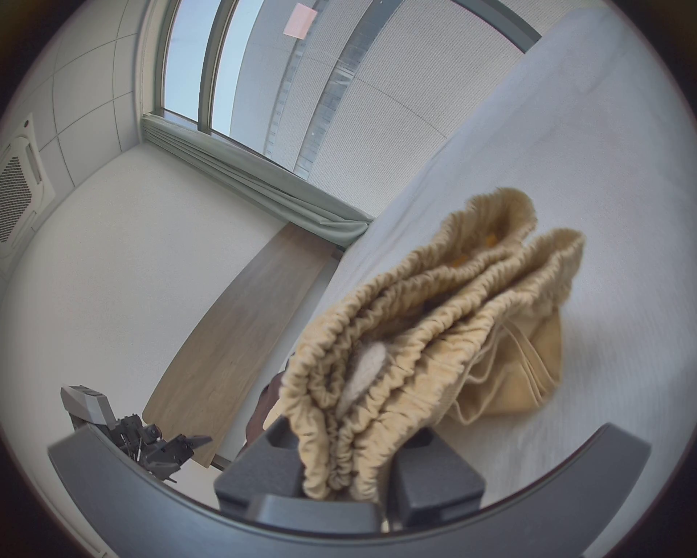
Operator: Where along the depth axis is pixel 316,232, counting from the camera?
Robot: Approx. 119.1 cm.
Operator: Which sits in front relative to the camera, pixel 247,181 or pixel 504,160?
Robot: Pixel 504,160.
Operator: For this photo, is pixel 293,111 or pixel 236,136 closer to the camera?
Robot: Pixel 293,111.
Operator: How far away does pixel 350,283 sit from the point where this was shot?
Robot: Approx. 60.7 cm.
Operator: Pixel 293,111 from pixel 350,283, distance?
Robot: Approx. 106.2 cm.
